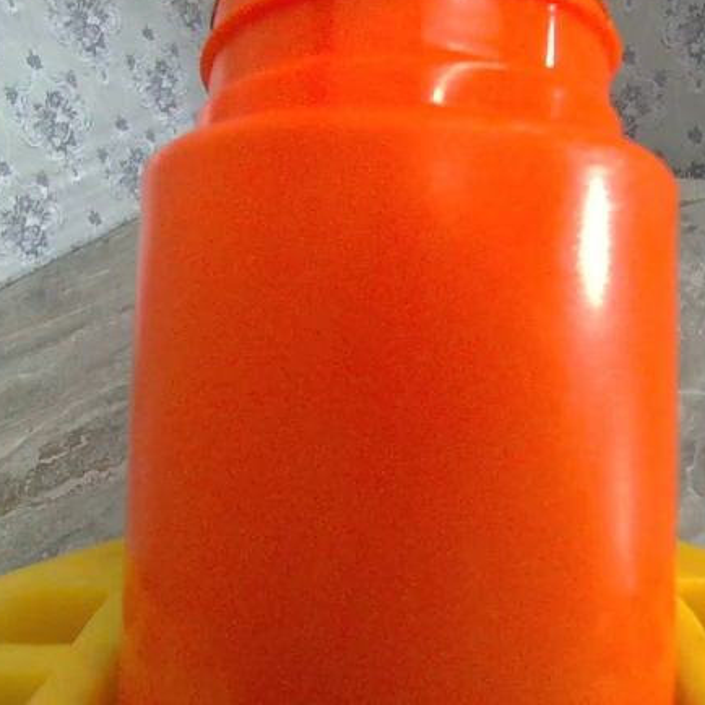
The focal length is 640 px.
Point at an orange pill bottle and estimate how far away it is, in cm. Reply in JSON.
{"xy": [385, 366], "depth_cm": 4.6}
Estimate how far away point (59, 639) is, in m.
0.068
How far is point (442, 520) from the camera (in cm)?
4.6
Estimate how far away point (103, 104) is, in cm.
54.3
